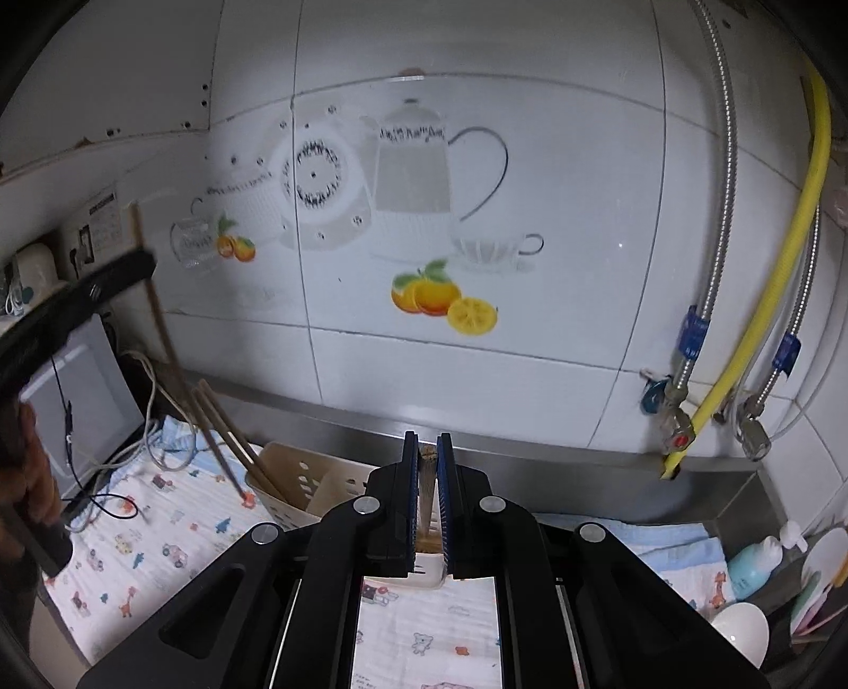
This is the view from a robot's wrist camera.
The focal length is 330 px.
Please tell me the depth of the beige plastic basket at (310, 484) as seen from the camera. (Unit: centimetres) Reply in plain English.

Judging by eye, the beige plastic basket at (310, 484) is 31.9 centimeters from the camera.

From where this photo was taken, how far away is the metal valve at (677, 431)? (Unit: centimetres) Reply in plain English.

The picture puts the metal valve at (677, 431) at a depth of 21.9 centimeters.

